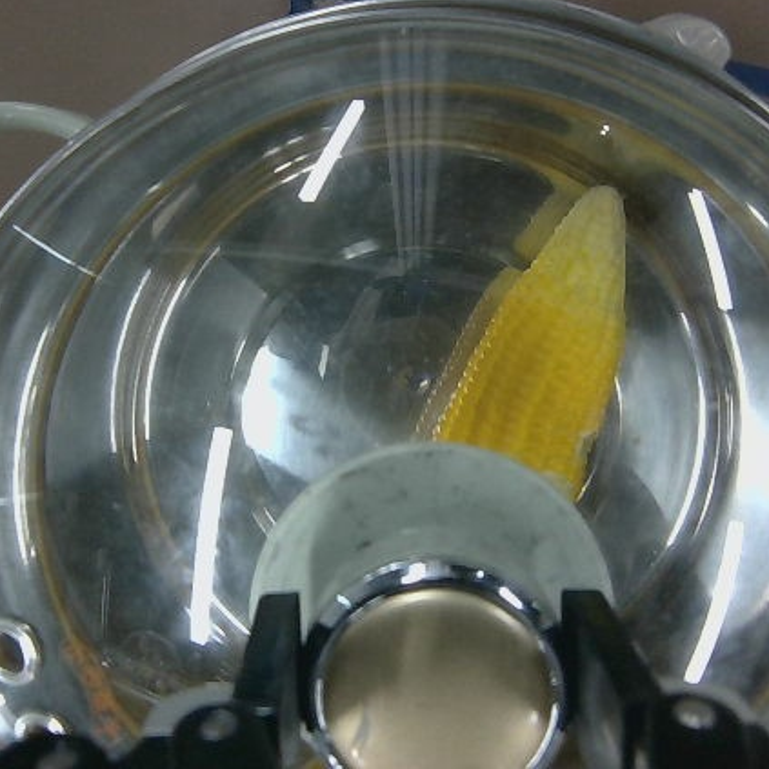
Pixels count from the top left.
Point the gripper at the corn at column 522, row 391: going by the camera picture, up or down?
Up.
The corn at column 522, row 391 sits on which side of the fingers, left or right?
Right.
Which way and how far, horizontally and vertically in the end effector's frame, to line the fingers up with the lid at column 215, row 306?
5.6 cm left, 5.9 cm up.
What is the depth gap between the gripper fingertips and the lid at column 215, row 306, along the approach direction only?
8.7 cm.
